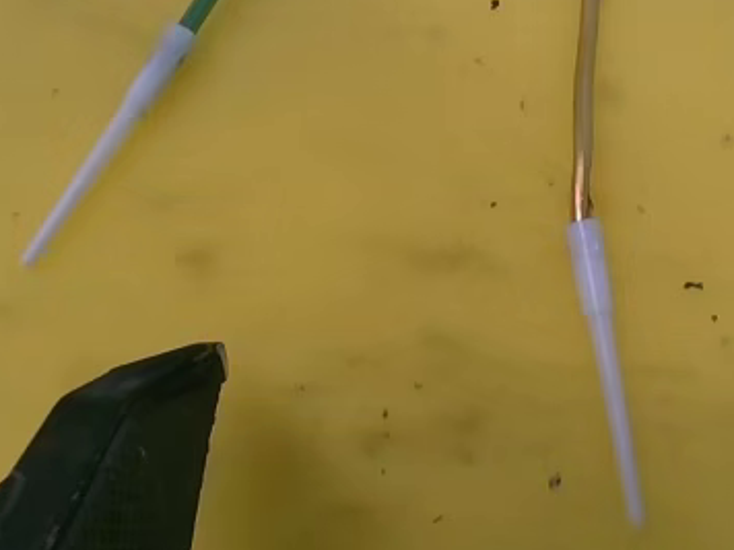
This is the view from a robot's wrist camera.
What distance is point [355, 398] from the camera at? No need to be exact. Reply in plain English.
The range from the camera to point [355, 398] is 0.12 m.
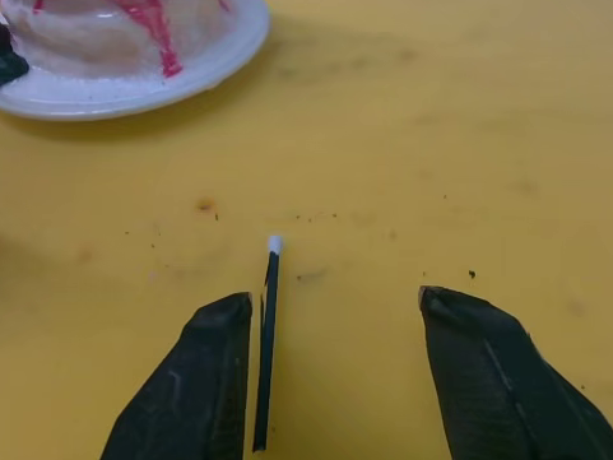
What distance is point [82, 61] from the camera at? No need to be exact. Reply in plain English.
The range from the camera to point [82, 61] is 0.18 m.
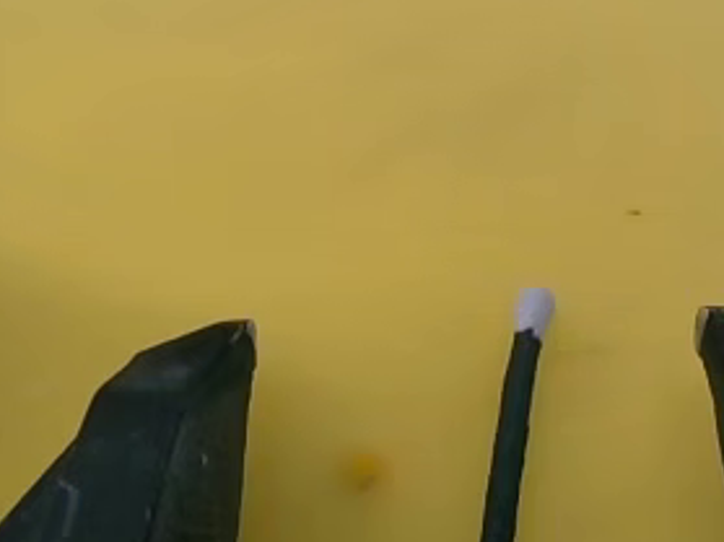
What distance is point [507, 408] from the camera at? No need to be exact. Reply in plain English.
The range from the camera to point [507, 408] is 0.12 m.
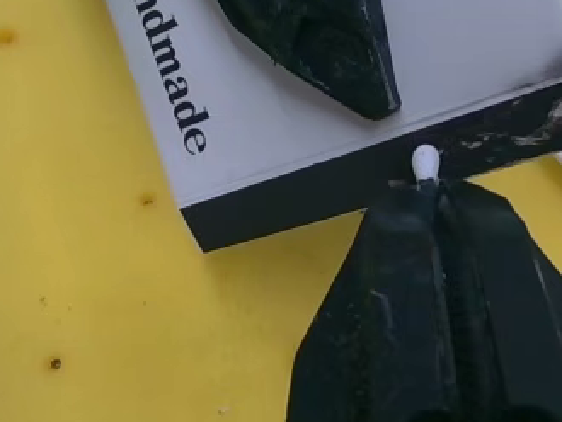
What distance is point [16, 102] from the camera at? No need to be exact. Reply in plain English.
The range from the camera to point [16, 102] is 0.17 m.
